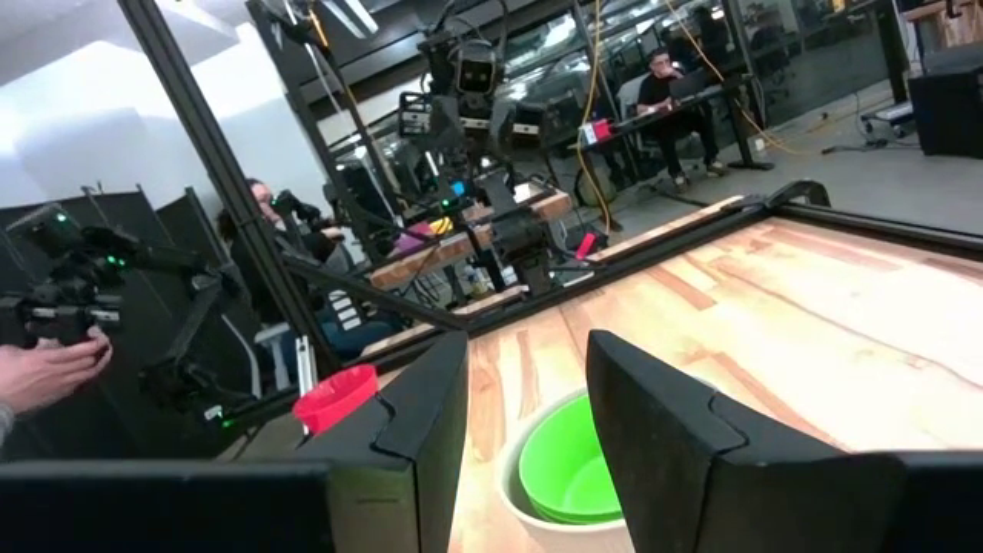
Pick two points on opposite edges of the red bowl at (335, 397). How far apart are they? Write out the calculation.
Physical size: about 11.5 cm
Edge pixels: (302, 423), (376, 368)
Size in pixels = sqrt((376 - 302)^2 + (423 - 368)^2) = 92 px
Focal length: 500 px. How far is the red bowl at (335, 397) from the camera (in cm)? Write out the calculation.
Distance = focal length * physical size / size in pixels = 500 * 11.5 / 92 = 62.5 cm
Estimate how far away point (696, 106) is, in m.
3.86
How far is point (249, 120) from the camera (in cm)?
355.3
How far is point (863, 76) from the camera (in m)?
4.02
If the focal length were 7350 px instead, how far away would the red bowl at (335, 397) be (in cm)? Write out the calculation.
Distance = focal length * physical size / size in pixels = 7350 * 11.5 / 92 = 918.8 cm
